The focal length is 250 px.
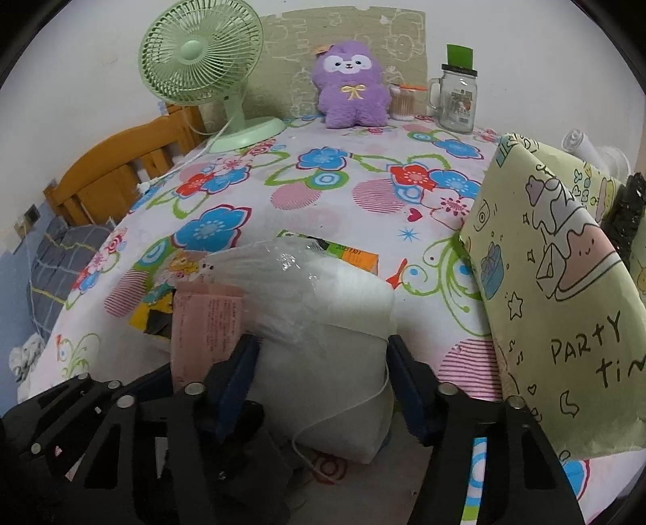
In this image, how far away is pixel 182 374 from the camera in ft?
0.34

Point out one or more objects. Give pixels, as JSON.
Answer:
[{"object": "leaning party bag", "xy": [565, 303]}]

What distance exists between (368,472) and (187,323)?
11.3cm

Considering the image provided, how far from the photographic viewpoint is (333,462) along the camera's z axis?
0.314 feet

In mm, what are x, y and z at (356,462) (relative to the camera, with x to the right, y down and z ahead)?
(16, 86, 91)

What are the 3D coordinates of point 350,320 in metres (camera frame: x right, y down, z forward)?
(0.013, 0.020, 0.111)

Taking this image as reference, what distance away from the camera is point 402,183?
243 millimetres

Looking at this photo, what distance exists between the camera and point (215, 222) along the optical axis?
23.5 centimetres

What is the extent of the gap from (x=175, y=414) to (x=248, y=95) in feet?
2.08

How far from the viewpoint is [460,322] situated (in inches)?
5.32

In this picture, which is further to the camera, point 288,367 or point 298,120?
point 298,120

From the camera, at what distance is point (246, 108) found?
48.7 centimetres

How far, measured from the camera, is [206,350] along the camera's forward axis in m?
0.11

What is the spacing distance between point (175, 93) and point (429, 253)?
0.44 meters

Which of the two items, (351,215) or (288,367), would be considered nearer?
(288,367)

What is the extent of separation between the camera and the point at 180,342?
10.6cm

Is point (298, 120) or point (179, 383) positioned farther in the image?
point (298, 120)

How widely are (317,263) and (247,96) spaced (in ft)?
1.87
